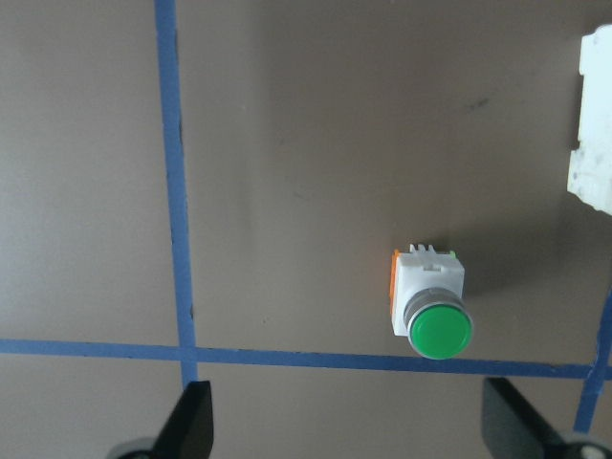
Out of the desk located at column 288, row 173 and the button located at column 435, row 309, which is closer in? button
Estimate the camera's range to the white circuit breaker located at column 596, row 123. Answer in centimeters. 20.2
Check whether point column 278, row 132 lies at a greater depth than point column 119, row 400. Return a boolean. false
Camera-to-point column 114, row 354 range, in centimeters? 27.1
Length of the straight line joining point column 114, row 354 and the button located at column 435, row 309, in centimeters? 19.8
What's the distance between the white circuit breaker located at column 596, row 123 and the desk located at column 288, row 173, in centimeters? 14.7
